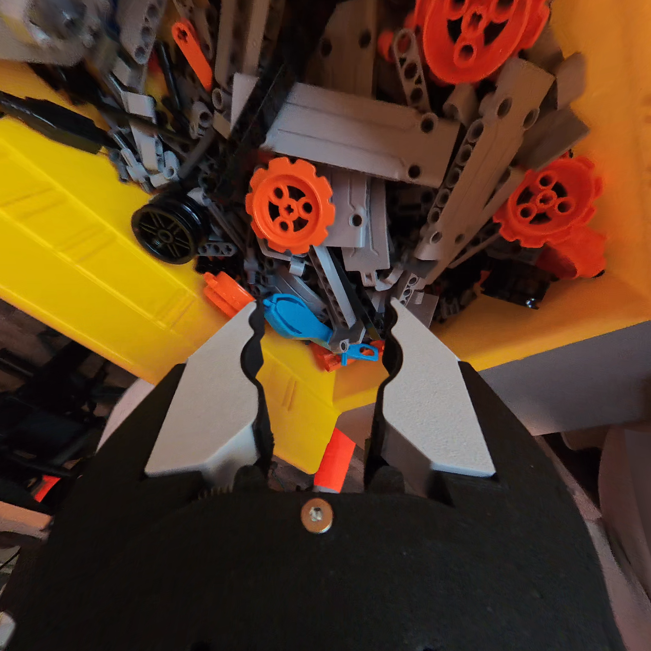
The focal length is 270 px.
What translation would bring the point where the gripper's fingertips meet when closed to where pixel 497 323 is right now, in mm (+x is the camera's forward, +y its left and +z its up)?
(17, -107, -13)

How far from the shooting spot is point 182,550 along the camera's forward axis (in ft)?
0.151

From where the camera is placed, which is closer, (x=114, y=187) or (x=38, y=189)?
(x=38, y=189)

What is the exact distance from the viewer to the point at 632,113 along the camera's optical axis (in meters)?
0.089

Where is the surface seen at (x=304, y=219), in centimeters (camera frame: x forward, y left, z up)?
(12.9, 1.0, 5.0)

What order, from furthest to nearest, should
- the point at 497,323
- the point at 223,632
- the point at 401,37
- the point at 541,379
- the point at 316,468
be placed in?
the point at 541,379
the point at 316,468
the point at 497,323
the point at 401,37
the point at 223,632

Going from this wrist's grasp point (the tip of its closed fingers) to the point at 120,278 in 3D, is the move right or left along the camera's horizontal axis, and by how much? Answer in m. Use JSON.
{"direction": "left", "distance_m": 0.099}

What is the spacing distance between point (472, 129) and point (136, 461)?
0.492 ft

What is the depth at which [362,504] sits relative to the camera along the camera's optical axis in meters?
0.052

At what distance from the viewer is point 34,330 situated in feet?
4.782

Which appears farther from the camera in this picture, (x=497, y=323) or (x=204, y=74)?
(x=497, y=323)

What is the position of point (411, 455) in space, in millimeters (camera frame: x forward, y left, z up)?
(65, -21, -31)

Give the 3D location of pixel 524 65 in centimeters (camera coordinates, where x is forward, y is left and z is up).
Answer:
(8.9, -6.5, 8.4)

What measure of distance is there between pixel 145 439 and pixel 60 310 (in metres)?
0.085

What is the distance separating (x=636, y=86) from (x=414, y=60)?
6.8cm

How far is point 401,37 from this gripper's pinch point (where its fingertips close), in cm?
10.7

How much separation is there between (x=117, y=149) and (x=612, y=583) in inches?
18.26

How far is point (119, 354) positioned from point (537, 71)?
193 millimetres

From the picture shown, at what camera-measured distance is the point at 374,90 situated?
0.362 feet

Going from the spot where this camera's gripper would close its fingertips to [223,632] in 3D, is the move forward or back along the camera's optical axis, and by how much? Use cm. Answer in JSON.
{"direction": "back", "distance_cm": 11.5}

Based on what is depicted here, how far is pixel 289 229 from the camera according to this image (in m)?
0.126

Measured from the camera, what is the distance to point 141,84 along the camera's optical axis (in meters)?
0.129

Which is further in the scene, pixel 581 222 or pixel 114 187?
pixel 114 187

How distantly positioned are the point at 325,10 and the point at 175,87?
0.245 feet

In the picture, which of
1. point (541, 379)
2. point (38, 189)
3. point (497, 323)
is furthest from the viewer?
point (541, 379)

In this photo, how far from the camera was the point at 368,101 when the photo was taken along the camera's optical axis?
0.101 m

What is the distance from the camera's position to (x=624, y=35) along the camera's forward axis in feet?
0.257
